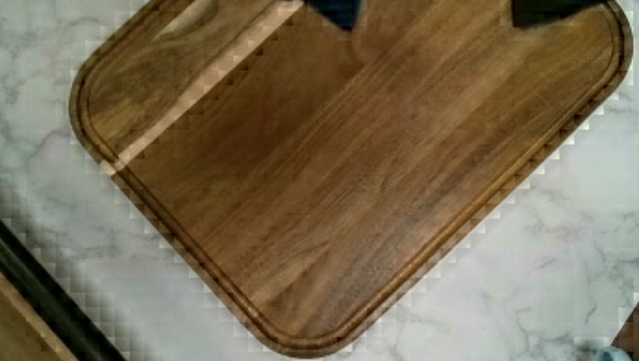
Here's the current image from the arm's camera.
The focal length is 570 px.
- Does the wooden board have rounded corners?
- Yes, its corners are rounded.
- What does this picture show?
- It shows a brown wooden board on a white surface with grey marble-like veins, with two dark shapes at the top edge.
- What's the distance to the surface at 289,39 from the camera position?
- around 46.0 cm
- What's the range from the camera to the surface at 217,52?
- around 46.2 cm
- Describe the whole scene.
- A brown wooden board with rounded corners and a groove around its edge lies on a white, marble-patterned surface. A pale stripe runs across the board near its left end, and two dark shapes poke in at the top of the view. A dark strip and a brown area show in the lower left corner.
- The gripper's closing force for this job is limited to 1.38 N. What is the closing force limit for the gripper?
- The closing force limit is 1.38 N.
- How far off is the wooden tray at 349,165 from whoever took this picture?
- around 44.7 cm
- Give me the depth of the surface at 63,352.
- around 41.6 cm
